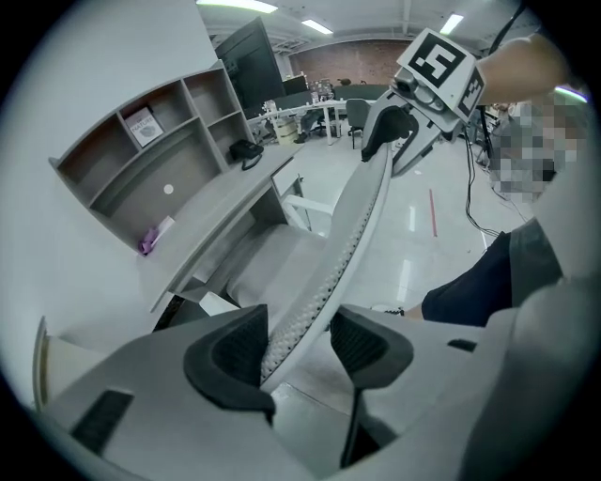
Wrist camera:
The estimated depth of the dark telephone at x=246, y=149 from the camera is 751mm.
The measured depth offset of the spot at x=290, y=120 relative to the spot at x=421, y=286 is 1877mm.
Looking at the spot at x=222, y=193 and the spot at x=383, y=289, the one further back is the spot at x=383, y=289.
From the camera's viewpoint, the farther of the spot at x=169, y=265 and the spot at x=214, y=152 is the spot at x=214, y=152.
